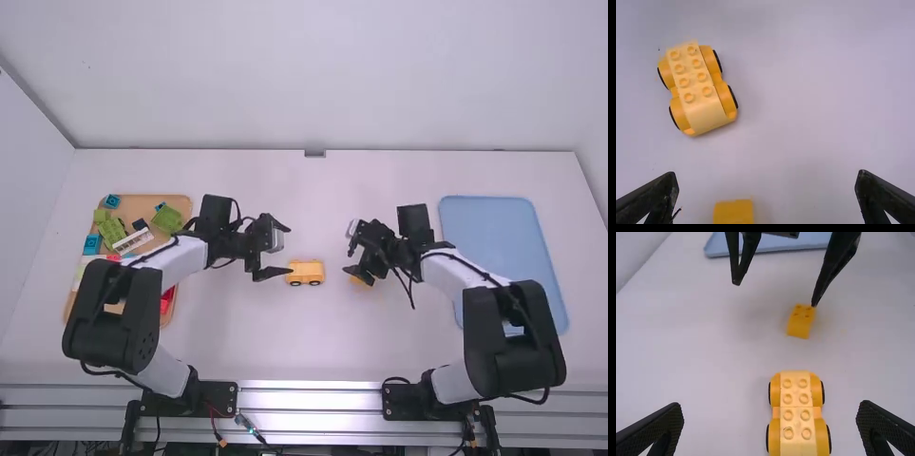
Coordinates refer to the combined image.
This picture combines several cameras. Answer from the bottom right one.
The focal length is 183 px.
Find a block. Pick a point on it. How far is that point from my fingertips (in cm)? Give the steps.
Where the fingertips would meet: at (770, 411), depth ≈ 9.5 cm
Block: at (801, 321), depth ≈ 26.1 cm
Forward = object depth − fingertip depth = 26.1 − 9.5 = 16.6 cm
Right of the fingertips ≈ 4.6 cm
Down from the fingertips ≈ -6.9 cm
Distance = √(forward² + right² + down²) = √(16.6² + 4.6² + (-6.9)²) = 18.6 cm
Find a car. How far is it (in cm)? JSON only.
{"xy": [798, 416], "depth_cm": 17.2}
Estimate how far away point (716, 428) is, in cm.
21.2
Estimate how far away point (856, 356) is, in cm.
24.4
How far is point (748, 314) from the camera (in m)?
0.32
